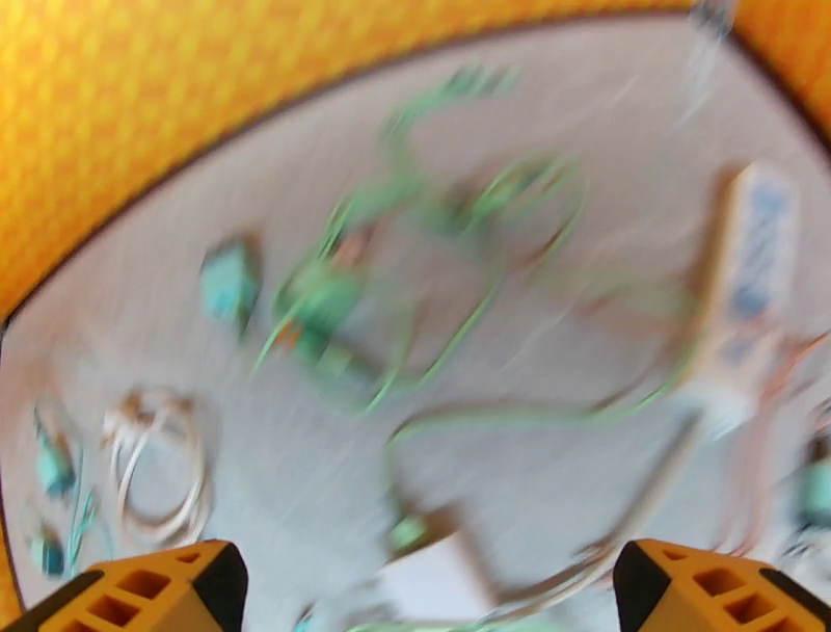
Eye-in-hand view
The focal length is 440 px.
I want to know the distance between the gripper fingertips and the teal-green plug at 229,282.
26.7 centimeters.
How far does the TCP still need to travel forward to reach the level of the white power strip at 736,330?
12.9 centimeters.
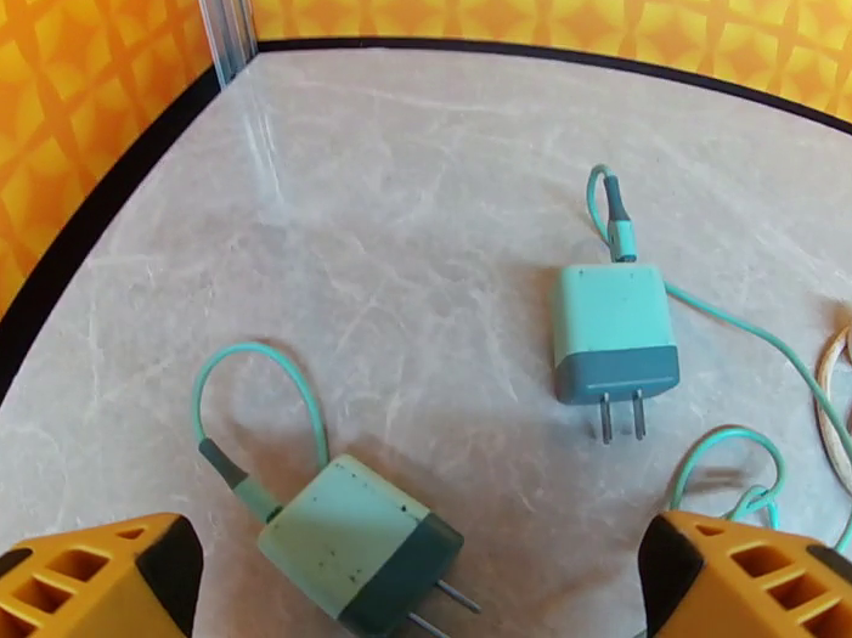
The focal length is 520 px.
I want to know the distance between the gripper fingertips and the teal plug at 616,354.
9.4 centimeters.
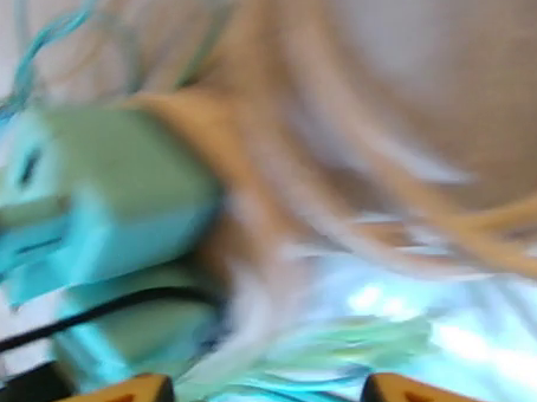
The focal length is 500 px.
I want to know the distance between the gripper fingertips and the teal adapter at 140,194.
4.9 centimeters.
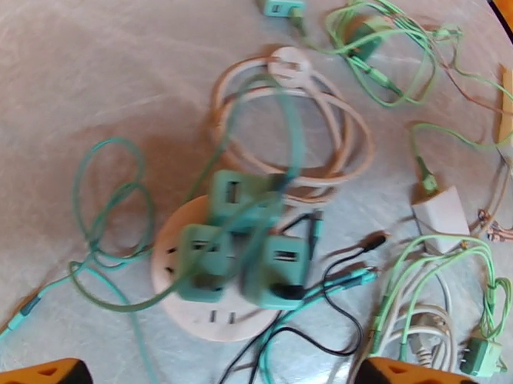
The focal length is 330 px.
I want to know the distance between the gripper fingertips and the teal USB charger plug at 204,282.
7.6 centimeters.
